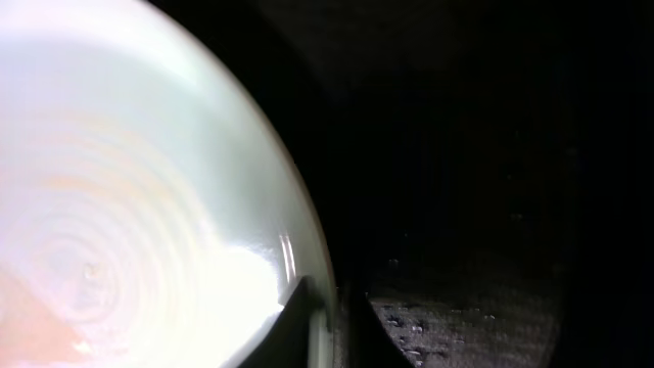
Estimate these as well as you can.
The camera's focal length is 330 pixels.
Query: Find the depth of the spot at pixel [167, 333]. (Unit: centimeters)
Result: around 11.4 cm
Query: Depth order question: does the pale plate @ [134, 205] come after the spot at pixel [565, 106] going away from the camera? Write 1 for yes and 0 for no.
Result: 1
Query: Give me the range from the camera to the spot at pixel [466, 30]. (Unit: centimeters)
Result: around 8.4 cm
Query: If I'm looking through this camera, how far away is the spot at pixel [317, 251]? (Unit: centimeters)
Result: around 10.0 cm
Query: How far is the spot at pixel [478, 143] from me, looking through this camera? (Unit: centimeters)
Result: around 8.8 cm
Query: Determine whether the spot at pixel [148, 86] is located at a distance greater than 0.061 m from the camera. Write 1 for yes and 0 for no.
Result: 1
